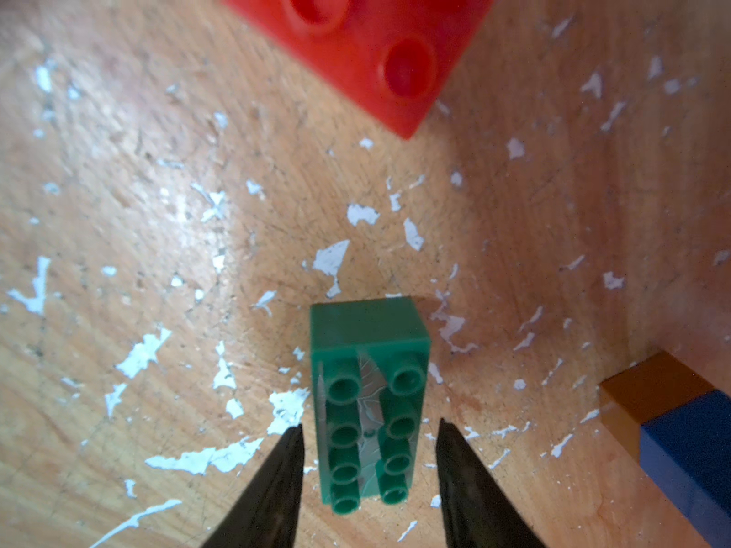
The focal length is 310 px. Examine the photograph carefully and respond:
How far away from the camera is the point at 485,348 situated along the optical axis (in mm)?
112

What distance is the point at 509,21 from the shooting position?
66 mm

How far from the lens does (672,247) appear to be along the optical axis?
105 millimetres

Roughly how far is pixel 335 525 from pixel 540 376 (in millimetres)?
116

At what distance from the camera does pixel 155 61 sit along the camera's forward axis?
0.198 feet

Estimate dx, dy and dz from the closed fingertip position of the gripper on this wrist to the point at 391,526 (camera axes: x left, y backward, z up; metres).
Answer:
(-0.011, -0.063, -0.072)

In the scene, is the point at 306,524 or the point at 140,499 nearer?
the point at 140,499

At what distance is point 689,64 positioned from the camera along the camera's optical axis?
77 millimetres

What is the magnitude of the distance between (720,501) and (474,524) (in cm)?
9.2

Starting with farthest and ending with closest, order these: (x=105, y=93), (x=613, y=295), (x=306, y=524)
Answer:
(x=306, y=524), (x=613, y=295), (x=105, y=93)

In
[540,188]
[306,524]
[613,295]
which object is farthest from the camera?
[306,524]

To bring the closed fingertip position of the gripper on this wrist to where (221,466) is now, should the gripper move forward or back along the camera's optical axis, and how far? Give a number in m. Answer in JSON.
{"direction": "forward", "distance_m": 0.021}

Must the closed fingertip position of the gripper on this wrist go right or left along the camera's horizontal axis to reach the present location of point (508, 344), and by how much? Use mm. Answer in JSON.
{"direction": "right", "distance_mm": 51}

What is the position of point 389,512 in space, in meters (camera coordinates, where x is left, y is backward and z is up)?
(-0.012, -0.153, -0.109)

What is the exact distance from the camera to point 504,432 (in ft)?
0.46

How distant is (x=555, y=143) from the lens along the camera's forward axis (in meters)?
0.08

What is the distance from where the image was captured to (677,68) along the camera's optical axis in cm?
7.7

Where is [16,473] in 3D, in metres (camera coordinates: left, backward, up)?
(0.112, -0.102, -0.060)

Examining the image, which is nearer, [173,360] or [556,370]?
[173,360]

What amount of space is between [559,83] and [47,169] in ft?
0.39

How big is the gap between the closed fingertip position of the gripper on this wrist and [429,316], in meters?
0.04

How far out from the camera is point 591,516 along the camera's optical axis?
198mm

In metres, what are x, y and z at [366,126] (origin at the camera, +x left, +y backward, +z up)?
(0.000, -0.072, 0.033)

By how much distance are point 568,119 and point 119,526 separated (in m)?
0.20

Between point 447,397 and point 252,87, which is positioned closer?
point 252,87

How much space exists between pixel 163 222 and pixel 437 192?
0.227 ft

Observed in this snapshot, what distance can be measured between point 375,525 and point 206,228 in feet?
0.51
